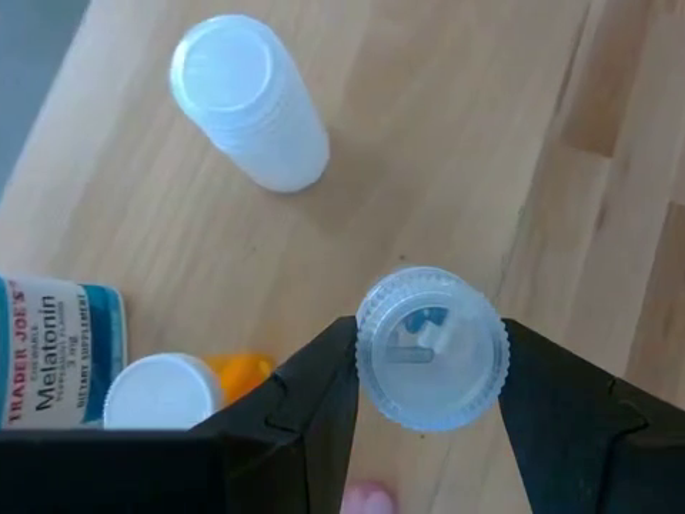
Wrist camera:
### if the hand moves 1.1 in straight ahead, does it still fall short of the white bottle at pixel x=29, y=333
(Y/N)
N.

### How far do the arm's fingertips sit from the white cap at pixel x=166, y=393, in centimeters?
6.4 cm.

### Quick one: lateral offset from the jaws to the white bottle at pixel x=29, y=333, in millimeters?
108 mm left.

